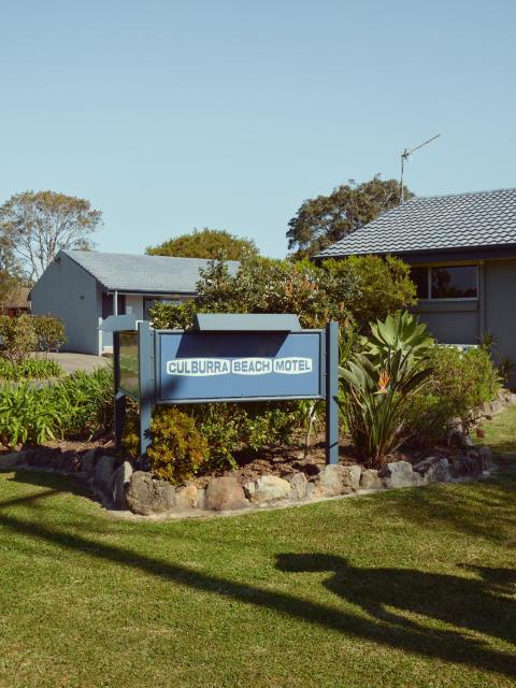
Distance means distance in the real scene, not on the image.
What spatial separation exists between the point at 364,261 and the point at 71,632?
1460 centimetres

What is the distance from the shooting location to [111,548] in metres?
5.64

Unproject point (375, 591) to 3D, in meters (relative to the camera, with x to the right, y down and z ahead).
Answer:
(0.74, 1.55, 4.73)

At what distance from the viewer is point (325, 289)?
44.7ft

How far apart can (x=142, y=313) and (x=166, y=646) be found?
1137 inches

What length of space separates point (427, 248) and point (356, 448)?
36.3 ft

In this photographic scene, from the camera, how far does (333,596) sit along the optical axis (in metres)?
4.66

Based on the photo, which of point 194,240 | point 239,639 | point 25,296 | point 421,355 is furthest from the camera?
point 25,296

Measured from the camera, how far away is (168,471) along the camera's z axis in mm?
6738

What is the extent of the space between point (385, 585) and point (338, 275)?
12.5m

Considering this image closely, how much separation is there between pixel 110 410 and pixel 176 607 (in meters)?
5.44

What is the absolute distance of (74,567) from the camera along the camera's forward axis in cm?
524

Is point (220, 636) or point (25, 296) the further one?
point (25, 296)

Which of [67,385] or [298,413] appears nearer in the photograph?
[298,413]

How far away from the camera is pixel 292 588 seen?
4.81 meters

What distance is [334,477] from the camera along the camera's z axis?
7.18 meters

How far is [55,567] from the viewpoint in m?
5.25

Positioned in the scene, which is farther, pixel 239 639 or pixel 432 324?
pixel 432 324

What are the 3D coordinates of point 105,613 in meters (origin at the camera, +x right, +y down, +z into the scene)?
(-0.89, 1.58, 4.42)

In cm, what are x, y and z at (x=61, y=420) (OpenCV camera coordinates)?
(-251, 98, 966)

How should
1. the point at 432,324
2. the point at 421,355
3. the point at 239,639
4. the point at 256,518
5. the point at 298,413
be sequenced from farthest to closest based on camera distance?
the point at 432,324 > the point at 421,355 > the point at 298,413 > the point at 256,518 > the point at 239,639

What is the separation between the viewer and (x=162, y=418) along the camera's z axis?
6.92 meters

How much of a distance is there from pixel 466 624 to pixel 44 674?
2.27 metres
